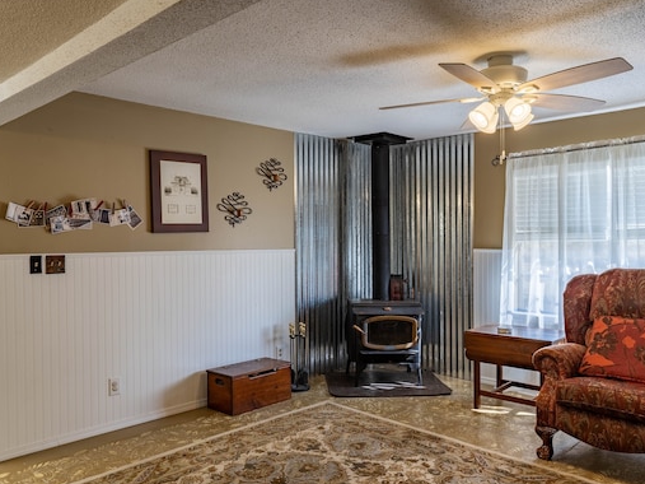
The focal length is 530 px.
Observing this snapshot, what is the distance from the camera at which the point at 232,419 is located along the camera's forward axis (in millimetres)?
3842

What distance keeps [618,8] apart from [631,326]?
1871 millimetres

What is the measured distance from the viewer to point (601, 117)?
13.6 ft

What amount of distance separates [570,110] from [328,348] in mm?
3180

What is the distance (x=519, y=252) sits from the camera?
4.57 meters

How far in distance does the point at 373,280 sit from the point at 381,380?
97 cm

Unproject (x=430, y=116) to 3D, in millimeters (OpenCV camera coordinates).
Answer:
(888, -1027, 4336)

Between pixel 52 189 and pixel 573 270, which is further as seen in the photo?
pixel 573 270

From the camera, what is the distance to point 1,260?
126 inches

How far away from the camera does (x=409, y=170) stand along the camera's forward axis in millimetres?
5431

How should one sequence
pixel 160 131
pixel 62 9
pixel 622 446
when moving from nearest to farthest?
pixel 62 9 → pixel 622 446 → pixel 160 131

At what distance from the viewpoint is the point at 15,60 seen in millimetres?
2474

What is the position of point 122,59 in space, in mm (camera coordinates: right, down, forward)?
(-817, -746, 2181)

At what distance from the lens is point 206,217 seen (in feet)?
13.9

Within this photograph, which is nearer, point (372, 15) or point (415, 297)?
point (372, 15)

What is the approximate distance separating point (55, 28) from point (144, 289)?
6.96ft

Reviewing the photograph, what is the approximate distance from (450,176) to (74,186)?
329 cm

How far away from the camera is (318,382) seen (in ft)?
15.9

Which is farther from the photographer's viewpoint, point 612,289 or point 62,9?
point 612,289

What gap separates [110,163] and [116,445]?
1887 mm

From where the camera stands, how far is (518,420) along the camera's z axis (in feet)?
12.3

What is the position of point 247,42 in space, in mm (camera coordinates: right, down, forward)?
(-374, -994, 2659)

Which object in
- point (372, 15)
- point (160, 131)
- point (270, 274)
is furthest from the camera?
point (270, 274)
